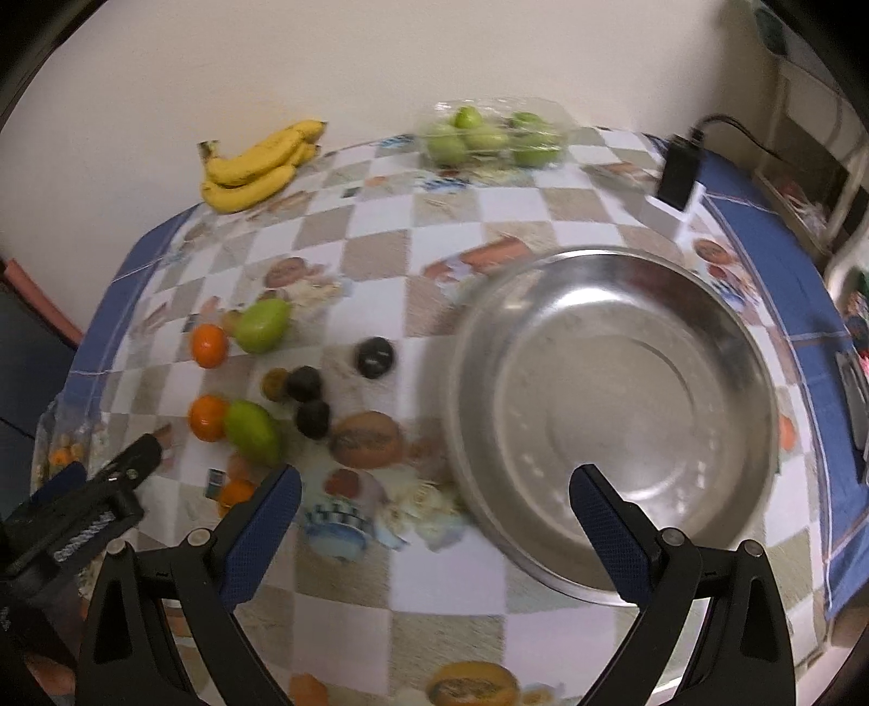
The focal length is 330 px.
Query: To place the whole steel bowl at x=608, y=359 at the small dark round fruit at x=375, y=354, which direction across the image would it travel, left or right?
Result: Left
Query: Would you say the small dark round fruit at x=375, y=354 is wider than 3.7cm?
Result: No
